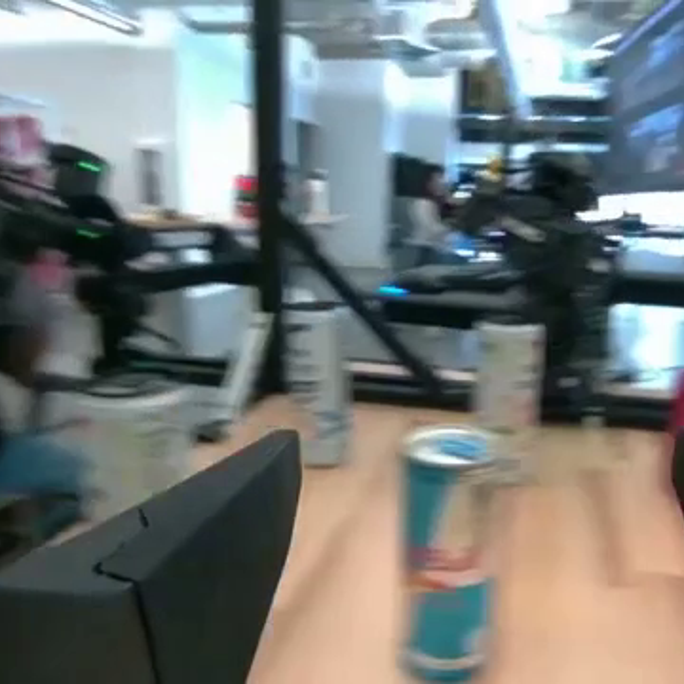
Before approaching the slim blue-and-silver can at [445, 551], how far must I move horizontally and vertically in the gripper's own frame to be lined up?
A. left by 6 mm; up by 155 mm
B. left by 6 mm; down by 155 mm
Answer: B.
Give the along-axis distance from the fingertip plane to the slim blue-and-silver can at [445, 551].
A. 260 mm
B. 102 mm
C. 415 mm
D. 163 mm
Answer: D.
